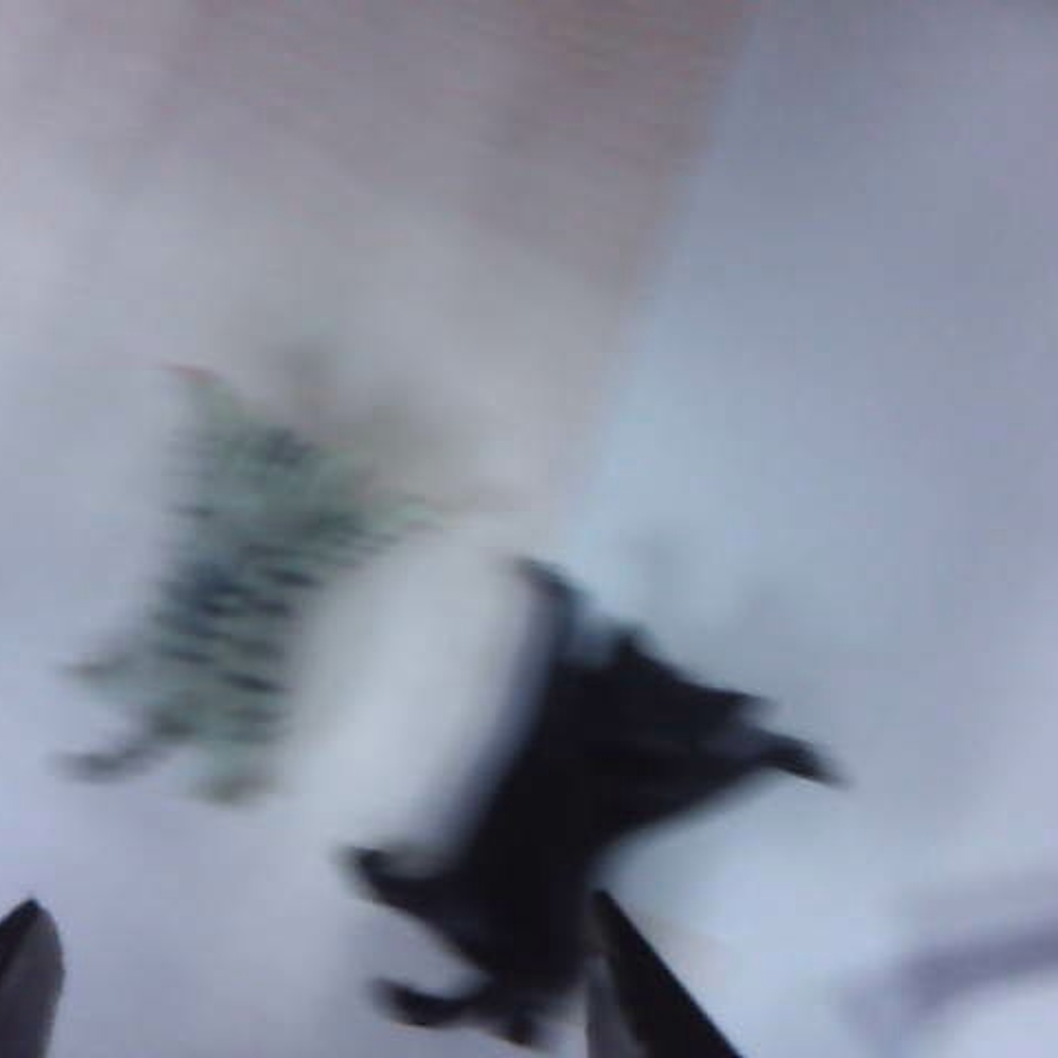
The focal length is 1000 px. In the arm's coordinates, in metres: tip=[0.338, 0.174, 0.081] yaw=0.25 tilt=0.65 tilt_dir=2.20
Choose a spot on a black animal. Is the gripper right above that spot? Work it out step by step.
Black animal: at (585, 805)
Going straight down, the gripper lands at: (451, 807)
Offset right in the image ≈ 0.018 m
Offset up in the image ≈ 0.003 m
Image right, in the arm's axes = (cos(yaw), sin(yaw)) = (cos(0.25), sin(0.25)) = (0.969, 0.247)
Image up, in the arm's axes = (-sin(yaw), cos(yaw)) = (-0.247, 0.969)
Move = offset right * image right + offset up * image up = 0.018 * (0.969, 0.247) + 0.003 * (-0.247, 0.969) = (0.017, 0.007) m
Target = tip + move = (0.338, 0.174) + (0.017, 0.007) = (0.355, 0.181) m
Distance to move = sqrt(0.017^2 + 0.007^2) = 0.018 m
Lined up (within 0.02 m)? 0.018 < 0.02, so yes
